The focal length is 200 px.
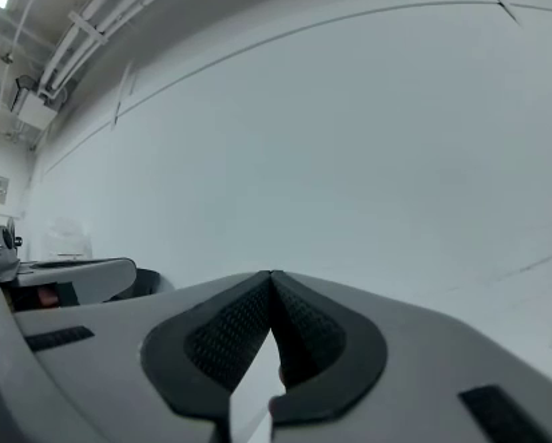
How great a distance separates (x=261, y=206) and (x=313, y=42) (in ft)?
2.457

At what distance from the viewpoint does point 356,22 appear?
583mm

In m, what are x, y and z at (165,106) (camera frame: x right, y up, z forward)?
(-0.642, 0.630, 0.929)

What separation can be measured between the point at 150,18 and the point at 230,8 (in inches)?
51.64

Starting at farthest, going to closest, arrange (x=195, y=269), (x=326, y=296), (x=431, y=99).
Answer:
(x=195, y=269) > (x=431, y=99) > (x=326, y=296)

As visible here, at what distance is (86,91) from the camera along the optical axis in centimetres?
157.6

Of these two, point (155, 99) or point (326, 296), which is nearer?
point (326, 296)

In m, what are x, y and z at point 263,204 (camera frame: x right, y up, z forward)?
(-0.040, 0.057, 0.679)

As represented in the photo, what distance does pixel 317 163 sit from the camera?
2.051 ft

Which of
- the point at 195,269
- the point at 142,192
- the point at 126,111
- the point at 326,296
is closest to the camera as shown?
the point at 326,296

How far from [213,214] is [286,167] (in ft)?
1.075

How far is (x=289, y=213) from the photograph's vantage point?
2.127ft

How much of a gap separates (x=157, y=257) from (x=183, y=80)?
961 mm

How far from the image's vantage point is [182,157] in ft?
2.732

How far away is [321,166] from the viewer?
0.621 meters

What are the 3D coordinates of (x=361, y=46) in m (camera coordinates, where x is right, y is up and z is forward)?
(0.359, 0.675, 0.578)

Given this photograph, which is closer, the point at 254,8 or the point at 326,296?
the point at 326,296

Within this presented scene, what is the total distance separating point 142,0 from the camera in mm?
669

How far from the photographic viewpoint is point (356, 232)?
0.577 meters

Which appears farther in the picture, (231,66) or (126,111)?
(126,111)

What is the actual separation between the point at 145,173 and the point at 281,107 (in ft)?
2.560

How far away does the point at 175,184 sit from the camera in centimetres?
83.1

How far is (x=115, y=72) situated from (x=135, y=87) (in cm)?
69.8
